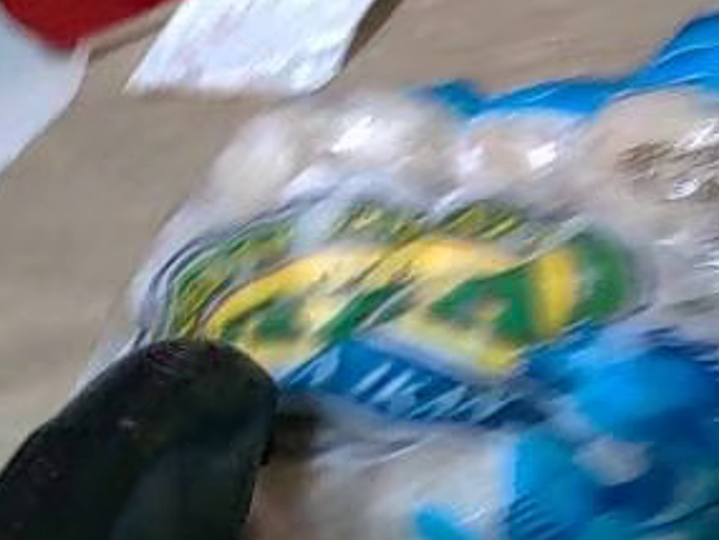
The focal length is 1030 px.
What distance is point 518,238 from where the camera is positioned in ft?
0.412

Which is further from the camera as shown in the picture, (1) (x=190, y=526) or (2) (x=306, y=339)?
(2) (x=306, y=339)

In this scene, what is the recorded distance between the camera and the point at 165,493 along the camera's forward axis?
0.077 meters

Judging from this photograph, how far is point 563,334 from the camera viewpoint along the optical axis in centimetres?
11.1

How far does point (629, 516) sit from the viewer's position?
0.301ft

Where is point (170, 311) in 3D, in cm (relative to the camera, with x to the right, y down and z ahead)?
(-2.4, 0.5, 13.8)

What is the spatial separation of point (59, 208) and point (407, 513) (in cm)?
18.5

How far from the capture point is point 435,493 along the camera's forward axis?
10.2 centimetres

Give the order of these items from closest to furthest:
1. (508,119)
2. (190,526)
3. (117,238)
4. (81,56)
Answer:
(190,526)
(508,119)
(117,238)
(81,56)

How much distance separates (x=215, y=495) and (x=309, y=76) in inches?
7.41

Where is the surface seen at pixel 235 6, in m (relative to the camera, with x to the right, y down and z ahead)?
(-0.035, -0.078, 0.313)

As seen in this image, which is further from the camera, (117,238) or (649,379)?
(117,238)

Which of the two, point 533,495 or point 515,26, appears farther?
point 515,26

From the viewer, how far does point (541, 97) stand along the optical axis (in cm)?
15.0

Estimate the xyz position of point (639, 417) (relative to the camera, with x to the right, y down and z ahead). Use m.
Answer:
(0.027, 0.014, 0.098)

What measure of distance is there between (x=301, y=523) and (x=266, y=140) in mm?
71

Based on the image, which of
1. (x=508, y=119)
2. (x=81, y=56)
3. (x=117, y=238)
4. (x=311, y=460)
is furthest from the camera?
(x=81, y=56)

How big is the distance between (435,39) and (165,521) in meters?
0.192

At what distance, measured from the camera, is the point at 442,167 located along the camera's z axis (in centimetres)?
14.5

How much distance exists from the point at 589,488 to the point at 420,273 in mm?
39

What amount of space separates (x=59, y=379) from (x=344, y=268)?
0.089 metres

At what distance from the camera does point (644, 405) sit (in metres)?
0.099

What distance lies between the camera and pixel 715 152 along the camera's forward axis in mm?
129
